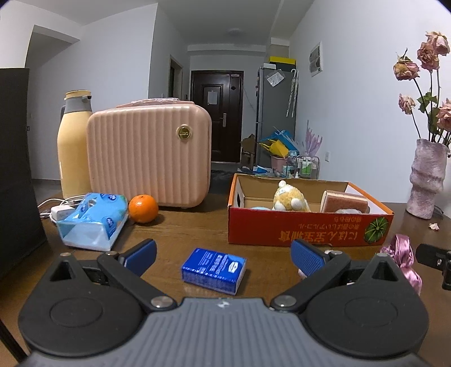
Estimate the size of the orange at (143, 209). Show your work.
Actual span: about 5.8 cm
Opposite edges: (141, 194), (145, 223)
Span in the image = sqrt((145 - 141)^2 + (223 - 194)^2) = 29 px
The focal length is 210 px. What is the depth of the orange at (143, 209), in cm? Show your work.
Depth = focal length * actual span / span in the image = 210 * 5.8 / 29 = 42.0 cm
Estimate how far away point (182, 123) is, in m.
0.410
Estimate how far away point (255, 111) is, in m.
4.439
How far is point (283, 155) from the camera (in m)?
2.490
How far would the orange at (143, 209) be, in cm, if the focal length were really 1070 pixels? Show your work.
Depth = focal length * actual span / span in the image = 1070 * 5.8 / 29 = 214.0 cm
